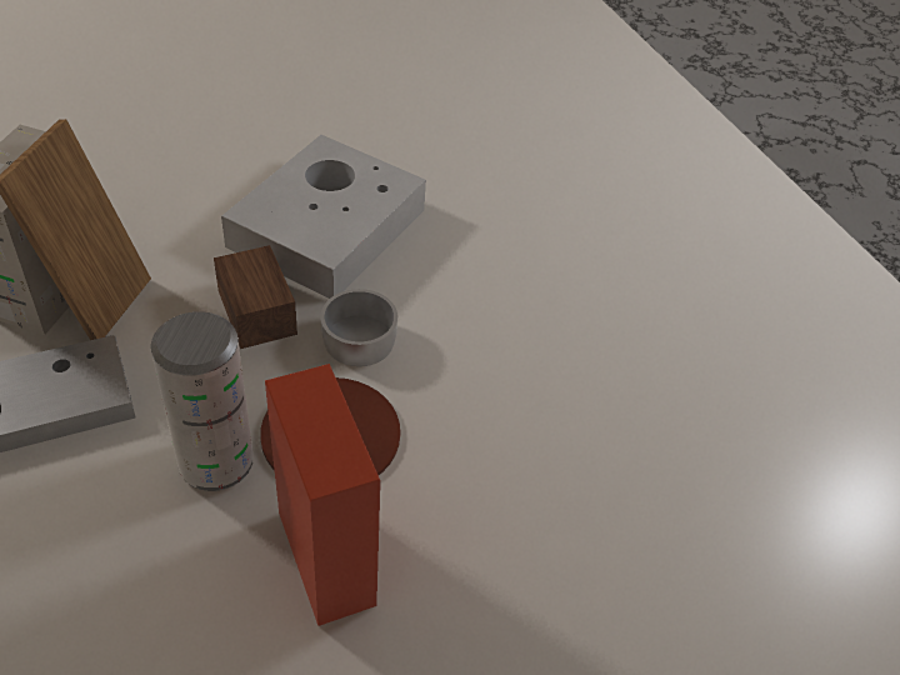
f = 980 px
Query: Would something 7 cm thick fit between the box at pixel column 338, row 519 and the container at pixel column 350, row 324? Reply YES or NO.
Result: YES.
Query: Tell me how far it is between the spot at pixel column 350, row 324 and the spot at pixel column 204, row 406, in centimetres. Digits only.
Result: 21
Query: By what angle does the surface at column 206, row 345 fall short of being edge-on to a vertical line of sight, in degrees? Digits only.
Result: 90
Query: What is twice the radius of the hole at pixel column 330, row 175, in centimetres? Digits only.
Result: 4
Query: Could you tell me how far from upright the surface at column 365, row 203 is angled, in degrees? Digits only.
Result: 90
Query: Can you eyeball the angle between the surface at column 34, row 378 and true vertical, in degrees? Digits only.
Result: 90
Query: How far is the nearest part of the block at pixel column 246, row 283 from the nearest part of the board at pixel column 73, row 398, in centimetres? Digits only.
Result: 9
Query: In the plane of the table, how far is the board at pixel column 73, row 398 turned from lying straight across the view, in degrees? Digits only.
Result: 22
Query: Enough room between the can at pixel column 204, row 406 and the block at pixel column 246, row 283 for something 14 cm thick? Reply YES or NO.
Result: NO.
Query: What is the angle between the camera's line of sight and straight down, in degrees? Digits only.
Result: 43
